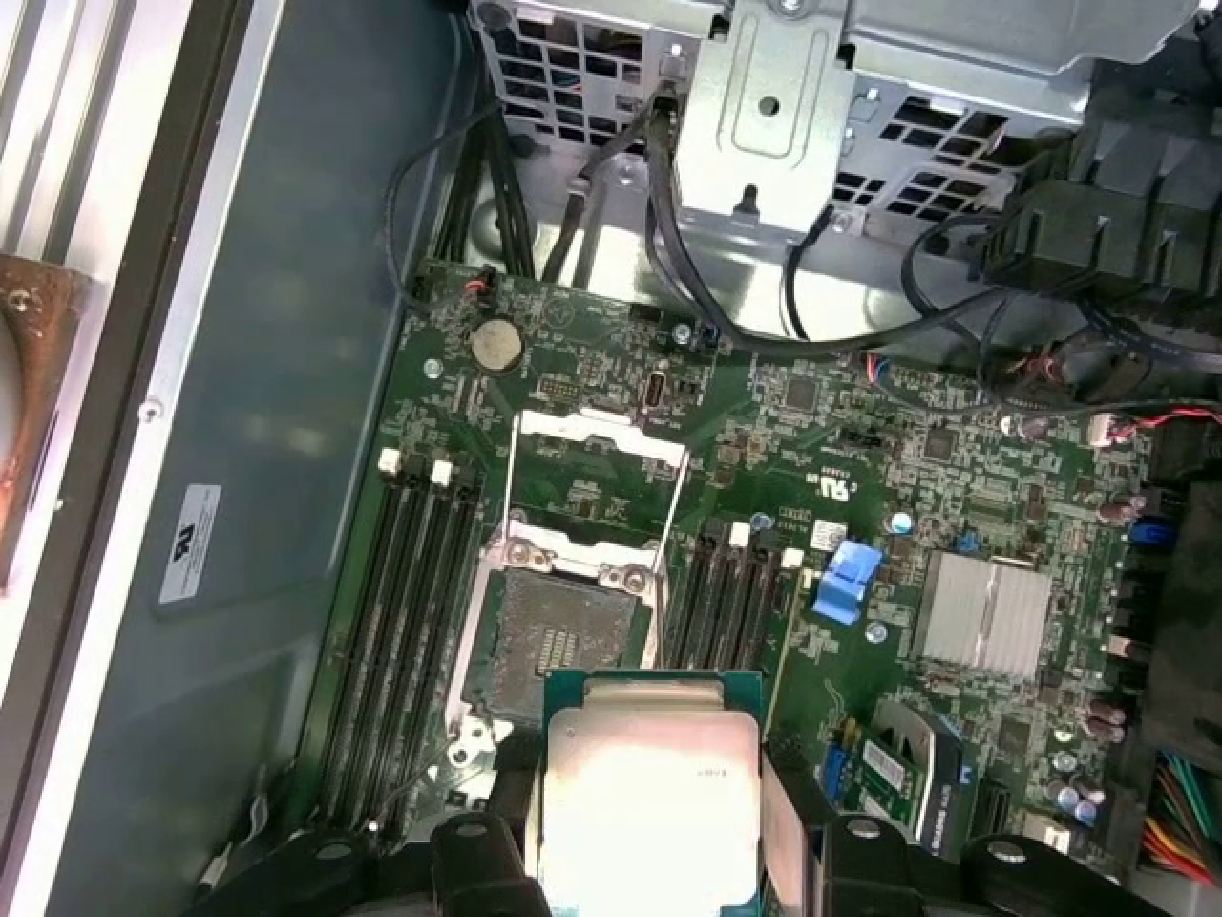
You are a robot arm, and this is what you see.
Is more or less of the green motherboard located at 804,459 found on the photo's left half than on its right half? less
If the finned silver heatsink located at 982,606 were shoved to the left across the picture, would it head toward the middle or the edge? the middle
